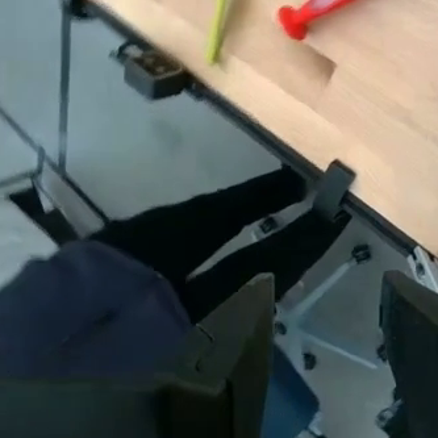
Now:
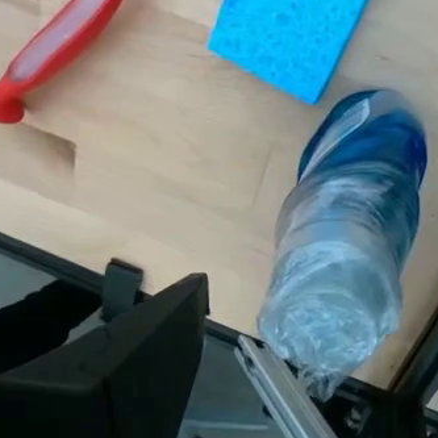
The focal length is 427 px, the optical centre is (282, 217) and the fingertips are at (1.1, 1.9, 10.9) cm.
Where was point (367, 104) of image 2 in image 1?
out of view
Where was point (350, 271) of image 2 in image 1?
out of view
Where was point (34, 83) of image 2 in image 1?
[326, 12]
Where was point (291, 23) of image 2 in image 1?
out of view
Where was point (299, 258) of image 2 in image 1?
out of view
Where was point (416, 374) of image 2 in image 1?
out of view
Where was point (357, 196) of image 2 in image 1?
out of view
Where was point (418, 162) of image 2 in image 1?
out of view
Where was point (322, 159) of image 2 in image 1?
out of view
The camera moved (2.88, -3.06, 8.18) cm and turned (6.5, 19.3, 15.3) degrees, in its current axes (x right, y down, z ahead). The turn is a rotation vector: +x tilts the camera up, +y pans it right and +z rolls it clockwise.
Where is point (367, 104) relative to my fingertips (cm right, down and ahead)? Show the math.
Same point in image 1: out of view, so can't triangulate
Depth ≈ 17.9 cm
Right of the camera = (x - centre x) × depth / focal length = (367 - 282) × 17.9 / 427 = 3.6 cm
Down from the camera = (y - centre y) × depth / focal length = (104 - 217) × 17.9 / 427 = -4.7 cm
From the fingertips = (right, down, depth) - fingertips = (3.6, -4.7, 17.9) - (1.1, 1.9, 10.9) = (2.5, -6.6, 7.0) cm
Between the fingers? no
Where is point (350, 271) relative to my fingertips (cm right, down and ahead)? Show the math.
Same point in image 1: out of view, so can't triangulate
Depth ≈ 9.0 cm
Right of the camera = (x - centre x) × depth / focal length = (350 - 282) × 9.0 / 427 = 1.4 cm
Down from the camera = (y - centre y) × depth / focal length = (271 - 217) × 9.0 / 427 = 1.1 cm
From the fingertips = (right, down, depth) - fingertips = (1.4, 1.1, 9.0) - (1.1, 1.9, 10.9) = (0.3, -0.8, -1.9) cm
Between the fingers? maybe
